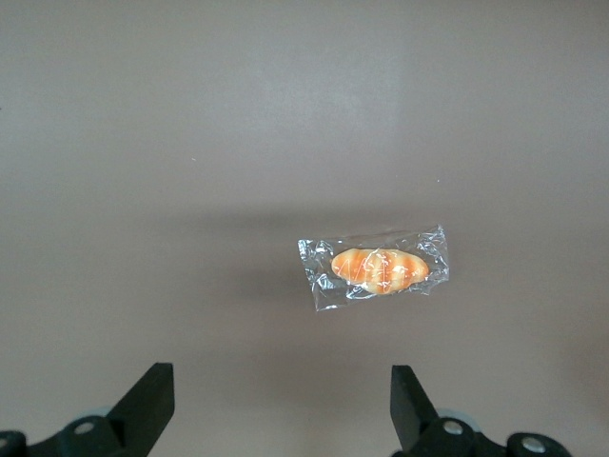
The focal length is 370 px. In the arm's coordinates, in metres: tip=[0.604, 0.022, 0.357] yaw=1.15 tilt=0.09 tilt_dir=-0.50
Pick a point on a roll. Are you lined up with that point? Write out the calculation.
Roll: at (378, 270)
Spot straight below the gripper: (298, 207)
Error right in the image ≈ 0.105 m
Error up in the image ≈ -0.079 m
Image right, in the arm's axes = (cos(yaw), sin(yaw)) = (cos(1.15), sin(1.15)) = (0.408, 0.913)
Image up, in the arm's axes = (-sin(yaw), cos(yaw)) = (-0.913, 0.408)
Move = error right × image right + error up × image up = 0.105 × (0.408, 0.913) + (-0.079) × (-0.913, 0.408) = (0.115, 0.064) m
Target = tip + move = (0.604, 0.022) + (0.115, 0.064) = (0.719, 0.086) m
Length of the move = √(0.115² + 0.064²) = 0.132 m
Lined up (within 0.02 m)? 0.132 ≥ 0.02, so no
